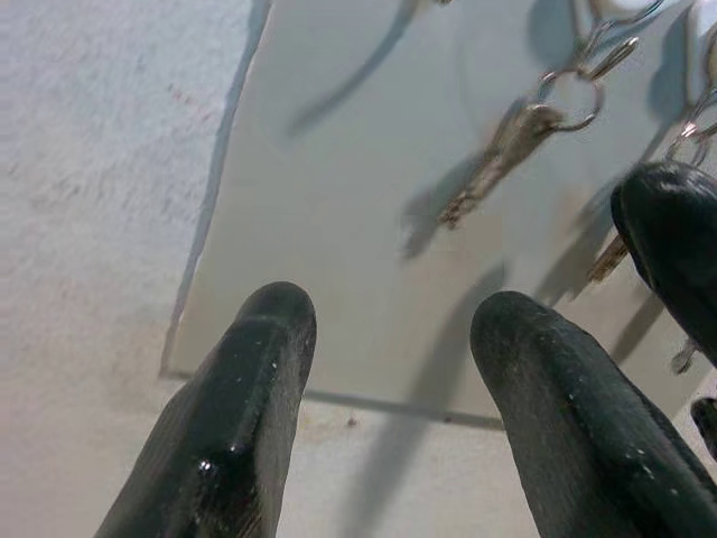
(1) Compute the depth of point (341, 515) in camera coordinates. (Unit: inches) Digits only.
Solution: 10.7
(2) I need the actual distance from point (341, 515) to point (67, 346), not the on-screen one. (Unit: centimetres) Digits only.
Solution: 18.0
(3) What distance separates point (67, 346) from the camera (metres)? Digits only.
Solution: 0.189
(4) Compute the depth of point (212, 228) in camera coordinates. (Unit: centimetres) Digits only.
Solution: 17.9
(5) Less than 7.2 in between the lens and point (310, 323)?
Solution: Yes
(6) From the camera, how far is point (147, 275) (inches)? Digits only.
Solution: 7.2
